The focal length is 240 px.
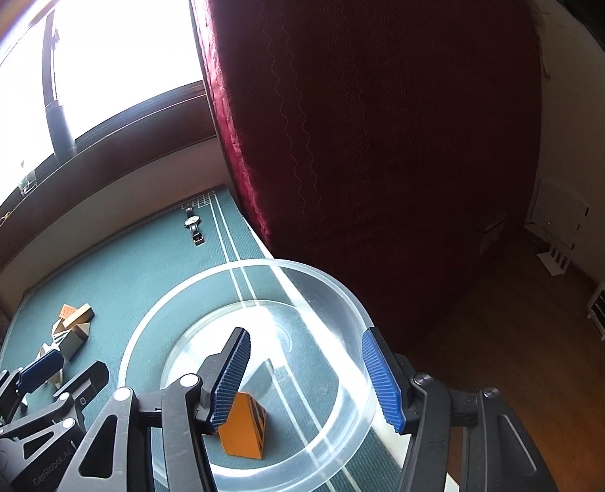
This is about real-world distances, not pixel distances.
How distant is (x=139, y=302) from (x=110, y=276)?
13.8 cm

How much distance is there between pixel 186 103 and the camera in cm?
43.6

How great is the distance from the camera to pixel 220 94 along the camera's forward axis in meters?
0.29

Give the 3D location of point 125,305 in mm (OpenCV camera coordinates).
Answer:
(-248, 77, 267)

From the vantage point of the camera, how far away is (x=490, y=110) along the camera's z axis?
0.45 metres

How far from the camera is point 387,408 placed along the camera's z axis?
2.72 inches

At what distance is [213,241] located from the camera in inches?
14.01

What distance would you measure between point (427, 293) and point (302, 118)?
605 millimetres

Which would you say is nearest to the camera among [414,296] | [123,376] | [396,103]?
[123,376]

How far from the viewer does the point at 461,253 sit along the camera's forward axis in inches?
25.90

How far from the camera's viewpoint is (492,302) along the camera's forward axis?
831 mm

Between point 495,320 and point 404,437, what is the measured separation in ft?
3.29

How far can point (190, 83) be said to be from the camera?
52.2 cm

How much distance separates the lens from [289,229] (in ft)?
1.25

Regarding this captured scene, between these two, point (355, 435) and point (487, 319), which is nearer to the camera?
point (355, 435)

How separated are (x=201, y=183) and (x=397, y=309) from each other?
1.963 feet

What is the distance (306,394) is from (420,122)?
45.7 centimetres

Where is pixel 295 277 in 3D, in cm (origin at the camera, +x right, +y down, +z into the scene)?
(-0.7, 3.0, 23.1)

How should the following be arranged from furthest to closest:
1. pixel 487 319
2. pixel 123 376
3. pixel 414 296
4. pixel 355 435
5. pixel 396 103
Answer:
pixel 487 319 > pixel 414 296 > pixel 396 103 > pixel 123 376 > pixel 355 435

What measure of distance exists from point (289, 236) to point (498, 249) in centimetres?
105.9

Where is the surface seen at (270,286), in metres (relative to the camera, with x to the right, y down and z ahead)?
(-0.033, 0.042, 0.250)

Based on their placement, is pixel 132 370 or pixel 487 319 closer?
pixel 132 370

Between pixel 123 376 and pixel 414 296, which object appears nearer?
pixel 123 376
